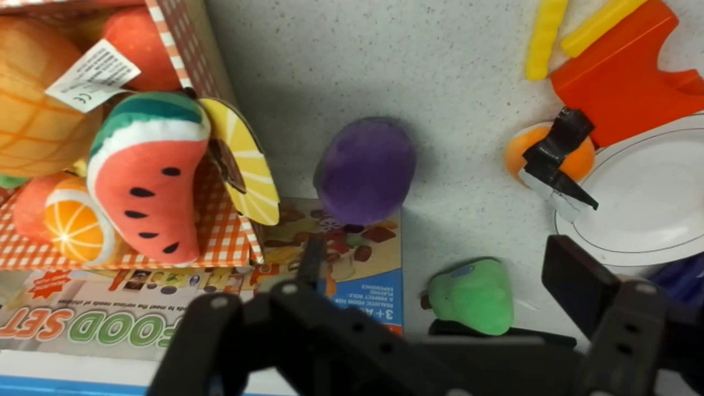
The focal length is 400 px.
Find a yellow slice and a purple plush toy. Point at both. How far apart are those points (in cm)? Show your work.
Yellow slice: pixel (235, 152), depth ~ 20.0 cm
Purple plush toy: pixel (365, 169), depth ~ 27.3 cm
Offset in the image plane ~ 6.7 cm
Depth offset = 27.3 - 20.0 = 7.3 cm
Distance = sqrt(offset in the image plane**2 + depth offset**2) = sqrt(6.7**2 + 7.3**2) = 9.9 cm
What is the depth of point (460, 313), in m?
0.378
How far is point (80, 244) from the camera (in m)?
0.251
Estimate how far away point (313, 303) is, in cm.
10.8
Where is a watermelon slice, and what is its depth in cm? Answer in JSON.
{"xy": [150, 144], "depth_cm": 18.2}
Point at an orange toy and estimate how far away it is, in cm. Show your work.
Position in the image: (631, 97)
Opposite edges: (602, 36), (667, 122)
Apparent size = sqrt((667 - 602)**2 + (122 - 36)**2) = 108 px
True size ~ 7.0 cm
Distance = focal length * true size / apparent size = 400 * 7.0 / 108 = 25.9 cm
